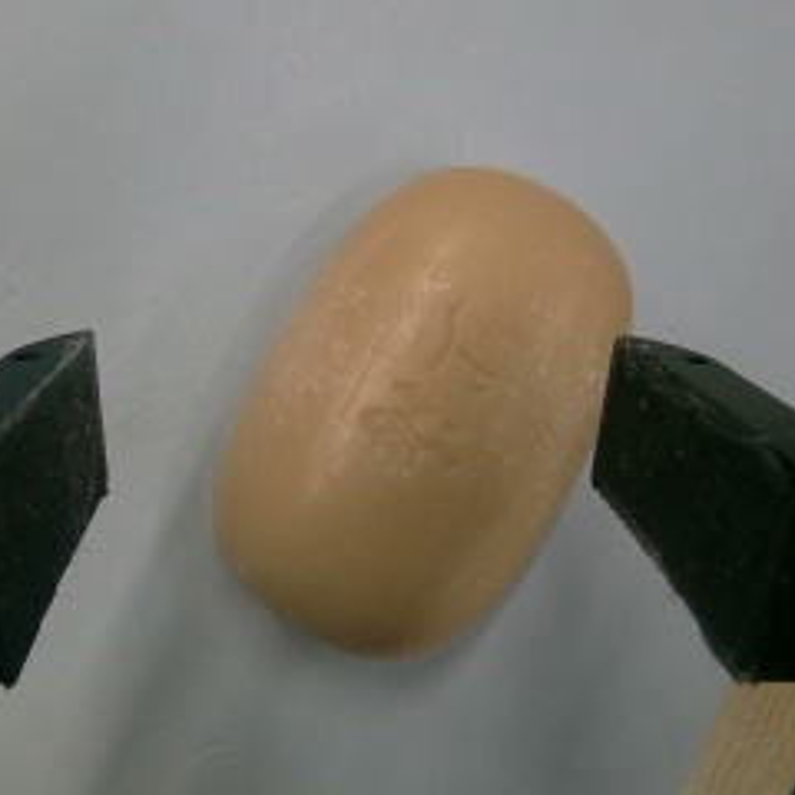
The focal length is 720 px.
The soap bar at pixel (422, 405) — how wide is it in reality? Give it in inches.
2.3 inches
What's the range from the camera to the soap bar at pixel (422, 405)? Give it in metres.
0.122 metres
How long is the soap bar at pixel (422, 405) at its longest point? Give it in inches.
3.6 inches
